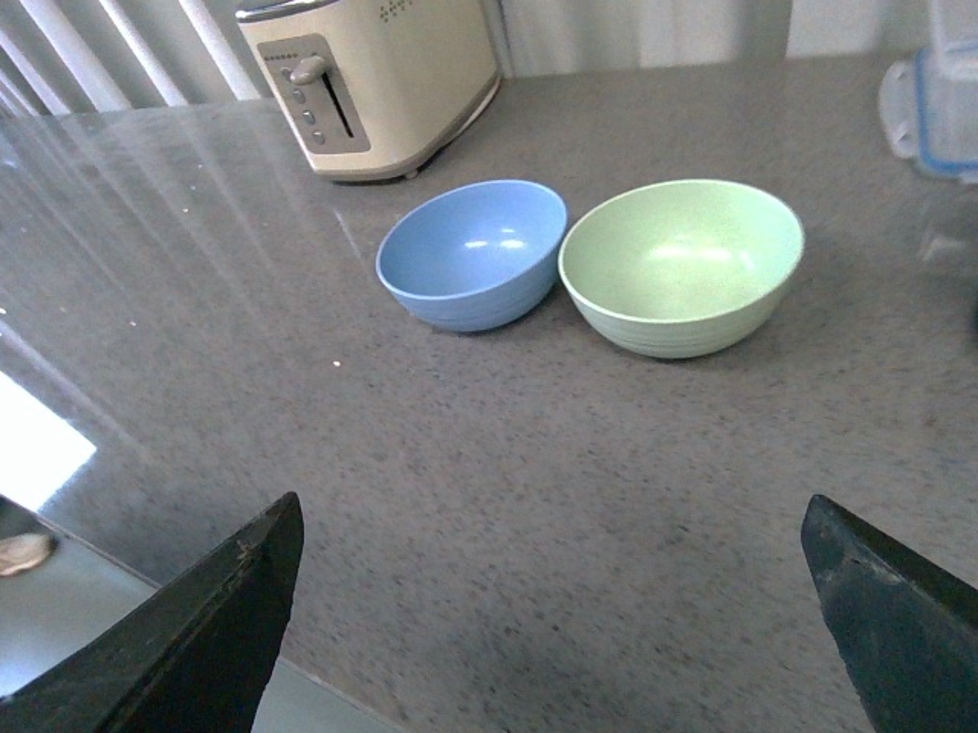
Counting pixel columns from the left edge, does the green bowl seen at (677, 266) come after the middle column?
Yes

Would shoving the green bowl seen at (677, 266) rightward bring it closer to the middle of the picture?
No

